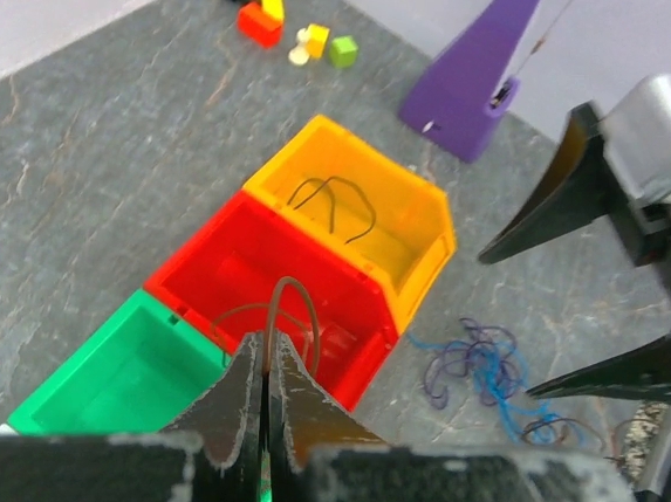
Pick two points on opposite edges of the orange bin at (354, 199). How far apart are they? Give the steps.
True size ≈ 18.1 cm
Edges: (289, 142), (436, 275)
Size in pixels = √((436 − 289)² + (275 − 142)²) = 198 px
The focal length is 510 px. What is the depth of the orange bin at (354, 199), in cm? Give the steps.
Depth = focal length × true size / size in pixels = 510 × 18.1 / 198 = 46.6 cm
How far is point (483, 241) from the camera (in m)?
0.540
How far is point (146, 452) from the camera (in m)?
0.033
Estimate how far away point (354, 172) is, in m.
0.486
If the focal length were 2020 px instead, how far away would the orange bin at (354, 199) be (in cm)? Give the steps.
Depth = focal length × true size / size in pixels = 2020 × 18.1 / 198 = 184.7 cm
